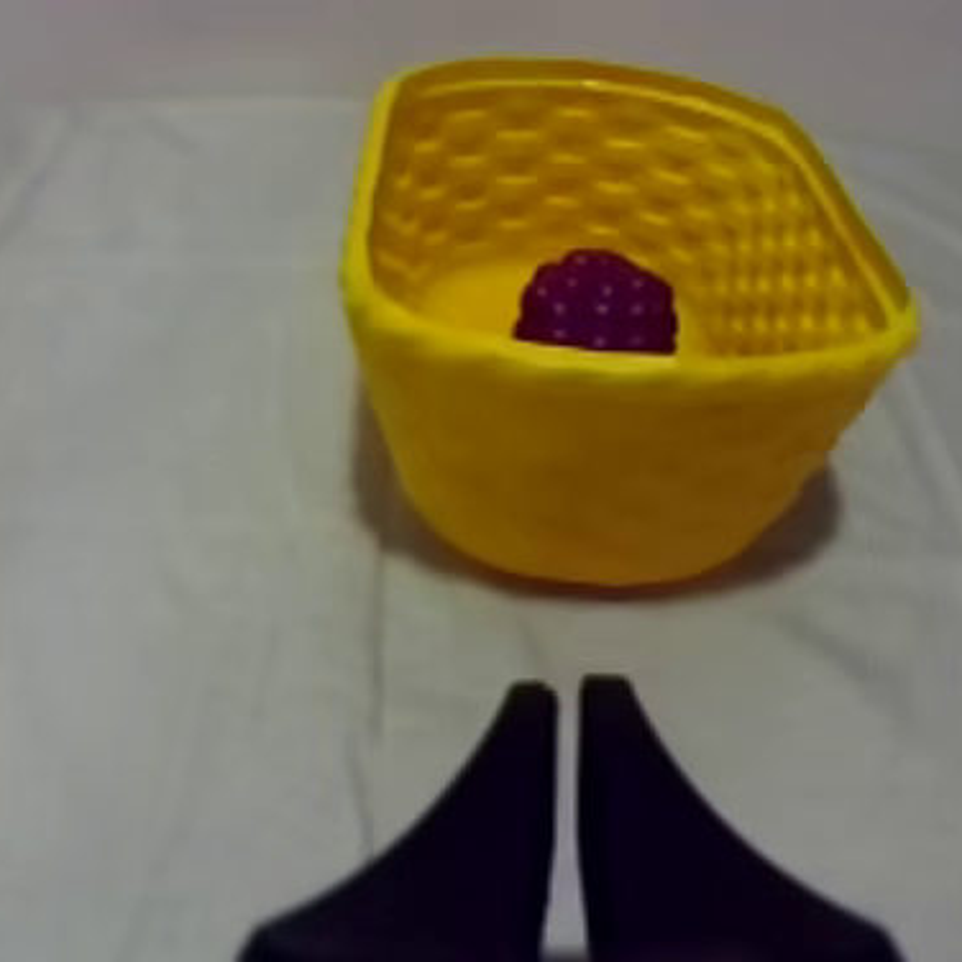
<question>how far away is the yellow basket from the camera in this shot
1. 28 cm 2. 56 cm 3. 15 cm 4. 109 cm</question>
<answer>1</answer>
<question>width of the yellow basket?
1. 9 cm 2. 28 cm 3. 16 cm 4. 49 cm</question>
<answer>3</answer>
